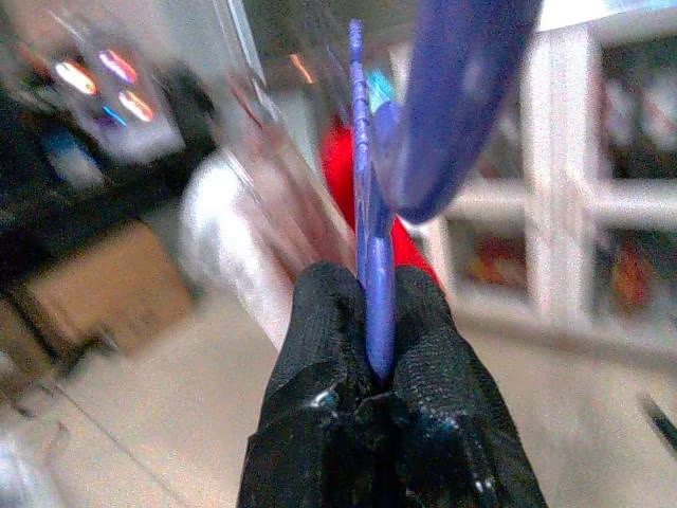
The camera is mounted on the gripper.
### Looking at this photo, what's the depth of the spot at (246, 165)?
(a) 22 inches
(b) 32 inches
(a) 22 inches

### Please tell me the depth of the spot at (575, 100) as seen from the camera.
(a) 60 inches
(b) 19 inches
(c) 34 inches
(c) 34 inches

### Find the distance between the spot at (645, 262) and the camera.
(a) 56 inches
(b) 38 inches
(b) 38 inches

